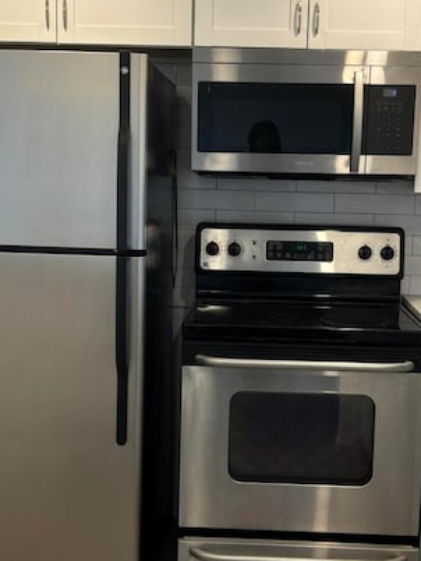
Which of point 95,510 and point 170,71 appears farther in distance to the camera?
point 170,71

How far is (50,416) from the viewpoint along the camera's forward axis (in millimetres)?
2514

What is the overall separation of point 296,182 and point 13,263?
3.84 ft

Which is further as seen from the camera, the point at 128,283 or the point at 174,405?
the point at 174,405

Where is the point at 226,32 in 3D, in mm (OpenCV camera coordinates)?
(54, -818, 2809)

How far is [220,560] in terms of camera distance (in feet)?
8.51

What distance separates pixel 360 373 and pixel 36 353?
97cm

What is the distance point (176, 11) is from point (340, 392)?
1354mm

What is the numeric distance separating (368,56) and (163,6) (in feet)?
2.27

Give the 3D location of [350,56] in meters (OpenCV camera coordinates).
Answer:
(0.46, -0.73, 2.76)

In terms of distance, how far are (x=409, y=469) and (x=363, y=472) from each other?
141 mm

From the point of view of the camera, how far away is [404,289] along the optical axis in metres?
3.17

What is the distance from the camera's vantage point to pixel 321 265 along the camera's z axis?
3080mm

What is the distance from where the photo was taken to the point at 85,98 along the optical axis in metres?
2.41

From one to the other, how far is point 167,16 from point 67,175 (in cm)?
73

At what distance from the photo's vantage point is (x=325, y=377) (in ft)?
8.37

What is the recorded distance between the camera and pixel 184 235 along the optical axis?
320cm

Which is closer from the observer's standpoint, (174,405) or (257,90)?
(257,90)

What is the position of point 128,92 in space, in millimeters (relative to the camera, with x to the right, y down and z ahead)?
(-231, -530, 2402)

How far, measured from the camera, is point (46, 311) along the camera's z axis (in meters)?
2.48

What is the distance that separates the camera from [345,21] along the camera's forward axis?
9.17 feet
